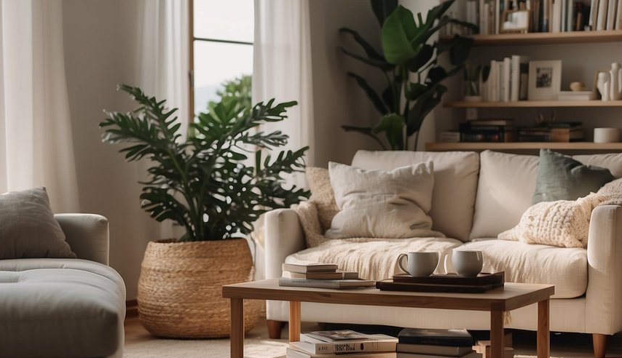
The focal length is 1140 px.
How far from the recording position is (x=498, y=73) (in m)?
6.66

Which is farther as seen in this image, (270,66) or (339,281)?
(270,66)

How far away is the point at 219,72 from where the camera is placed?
6.26 meters

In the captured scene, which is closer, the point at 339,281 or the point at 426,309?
the point at 339,281

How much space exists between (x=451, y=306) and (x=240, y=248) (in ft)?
6.00

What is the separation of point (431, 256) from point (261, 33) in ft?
8.78

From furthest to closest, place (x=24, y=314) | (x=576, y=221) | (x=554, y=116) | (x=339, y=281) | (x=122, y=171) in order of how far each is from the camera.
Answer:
(x=554, y=116)
(x=122, y=171)
(x=576, y=221)
(x=339, y=281)
(x=24, y=314)

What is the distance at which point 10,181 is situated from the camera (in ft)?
16.0

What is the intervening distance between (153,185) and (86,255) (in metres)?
1.36

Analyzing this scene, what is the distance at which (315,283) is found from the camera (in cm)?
382

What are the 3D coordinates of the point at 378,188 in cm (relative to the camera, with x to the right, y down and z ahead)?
(31, 4, 523)

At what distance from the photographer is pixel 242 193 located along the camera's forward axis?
5200 mm

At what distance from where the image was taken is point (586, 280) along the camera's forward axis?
4494 mm

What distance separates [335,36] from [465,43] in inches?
30.3

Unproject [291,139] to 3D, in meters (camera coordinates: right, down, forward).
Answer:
(-0.10, -0.21, 6.20)

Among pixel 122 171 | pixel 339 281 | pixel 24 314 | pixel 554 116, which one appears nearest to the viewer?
pixel 24 314

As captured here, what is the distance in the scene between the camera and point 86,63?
5.38 m

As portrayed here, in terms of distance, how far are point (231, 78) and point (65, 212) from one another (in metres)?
1.57

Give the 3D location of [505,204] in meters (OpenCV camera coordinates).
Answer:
(0.90, 0.12, 5.29)

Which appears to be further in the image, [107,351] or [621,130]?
[621,130]

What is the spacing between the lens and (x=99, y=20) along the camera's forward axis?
5.45m

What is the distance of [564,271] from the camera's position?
14.7ft

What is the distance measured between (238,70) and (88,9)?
3.89 ft
